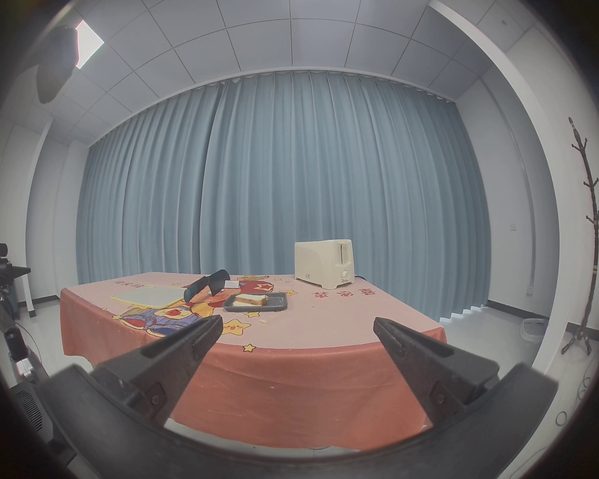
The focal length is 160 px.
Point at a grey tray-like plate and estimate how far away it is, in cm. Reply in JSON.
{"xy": [278, 303], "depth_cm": 38.4}
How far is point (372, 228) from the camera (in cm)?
124.6
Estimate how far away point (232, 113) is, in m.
1.283
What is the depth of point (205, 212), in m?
1.245
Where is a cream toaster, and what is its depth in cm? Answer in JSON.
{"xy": [324, 263], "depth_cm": 51.4}
